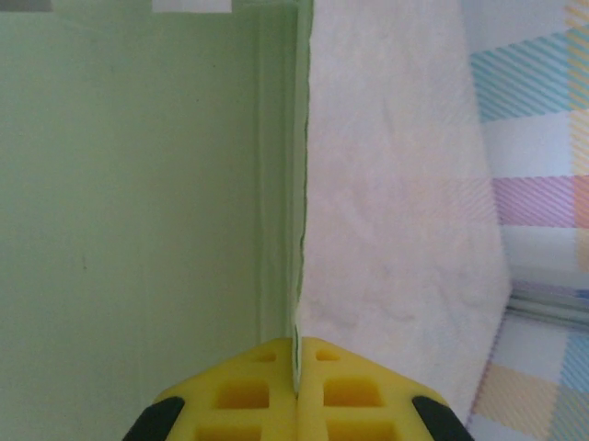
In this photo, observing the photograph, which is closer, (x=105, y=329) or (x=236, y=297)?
(x=105, y=329)

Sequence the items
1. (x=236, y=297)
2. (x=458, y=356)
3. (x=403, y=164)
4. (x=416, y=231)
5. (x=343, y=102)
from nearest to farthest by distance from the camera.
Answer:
(x=236, y=297) < (x=343, y=102) < (x=403, y=164) < (x=416, y=231) < (x=458, y=356)

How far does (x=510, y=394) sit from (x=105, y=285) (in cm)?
60.7

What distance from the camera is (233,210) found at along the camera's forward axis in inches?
6.36

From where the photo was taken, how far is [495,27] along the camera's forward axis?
37.5cm

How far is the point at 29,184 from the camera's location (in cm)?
10.6

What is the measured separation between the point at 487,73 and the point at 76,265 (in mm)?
455

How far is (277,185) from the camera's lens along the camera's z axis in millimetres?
176

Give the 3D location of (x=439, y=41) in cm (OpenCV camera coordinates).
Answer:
(13.7, -16.6, 33.0)

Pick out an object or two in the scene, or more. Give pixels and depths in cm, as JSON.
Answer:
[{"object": "paper box", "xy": [138, 185], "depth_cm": 13.0}]

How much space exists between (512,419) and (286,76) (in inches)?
22.63

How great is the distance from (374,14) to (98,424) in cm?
28.3

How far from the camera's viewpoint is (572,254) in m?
0.51

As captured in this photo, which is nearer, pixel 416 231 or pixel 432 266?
pixel 416 231

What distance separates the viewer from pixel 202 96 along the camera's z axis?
144mm

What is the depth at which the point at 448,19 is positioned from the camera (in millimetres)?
341

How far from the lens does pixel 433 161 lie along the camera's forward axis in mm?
339

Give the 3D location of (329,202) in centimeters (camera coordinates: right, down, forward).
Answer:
(2.5, -1.2, 23.2)
